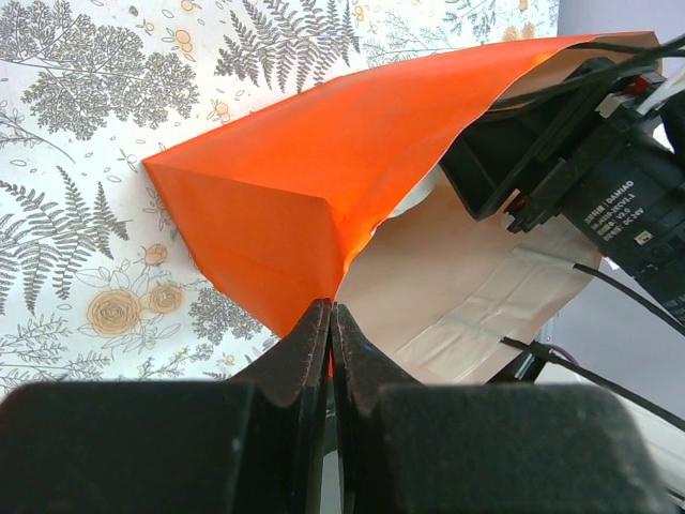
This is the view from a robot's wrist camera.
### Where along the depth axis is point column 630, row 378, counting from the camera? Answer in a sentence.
It's 68.4 centimetres away.

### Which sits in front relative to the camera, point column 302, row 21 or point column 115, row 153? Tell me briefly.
Going with point column 115, row 153.

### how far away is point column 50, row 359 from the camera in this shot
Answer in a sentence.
It's about 32.2 centimetres away.

